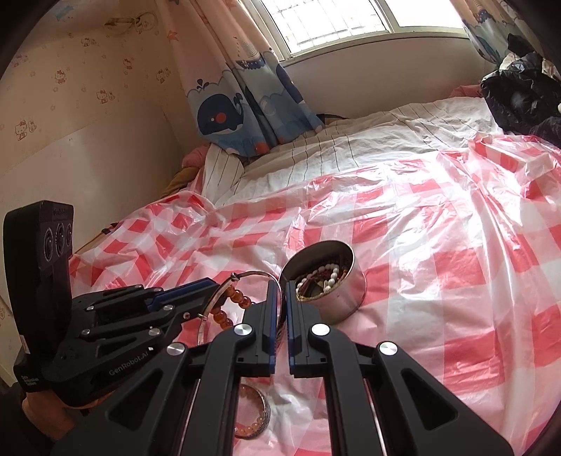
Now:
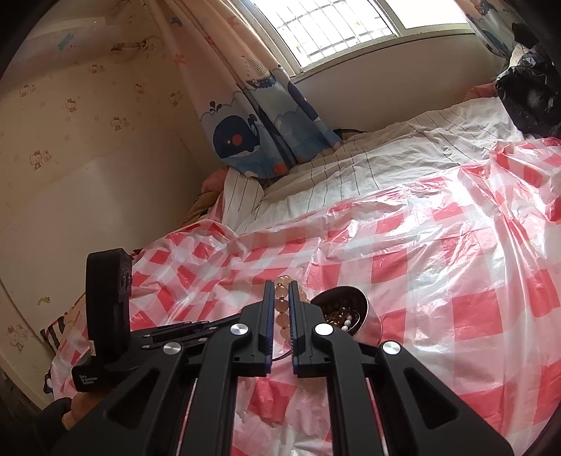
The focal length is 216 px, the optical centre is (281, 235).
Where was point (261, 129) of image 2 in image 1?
[246, 109]
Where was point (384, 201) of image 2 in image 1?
[363, 176]
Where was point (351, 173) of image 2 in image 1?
[331, 153]
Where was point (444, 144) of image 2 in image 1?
[424, 133]
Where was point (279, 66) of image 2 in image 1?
[270, 49]
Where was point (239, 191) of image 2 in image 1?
[220, 166]
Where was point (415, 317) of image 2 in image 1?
[398, 270]
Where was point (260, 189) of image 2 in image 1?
[240, 166]
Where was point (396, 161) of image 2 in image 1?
[376, 144]
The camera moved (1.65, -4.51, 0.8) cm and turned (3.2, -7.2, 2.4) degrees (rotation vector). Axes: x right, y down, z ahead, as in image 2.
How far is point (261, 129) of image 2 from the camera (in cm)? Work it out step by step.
In image 1: (246, 109)
Lens distortion: too large to triangulate
Depth ≈ 86.6 cm
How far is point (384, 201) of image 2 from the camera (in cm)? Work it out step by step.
In image 1: (363, 176)
Lens distortion: too large to triangulate
Depth ≈ 42.8 cm
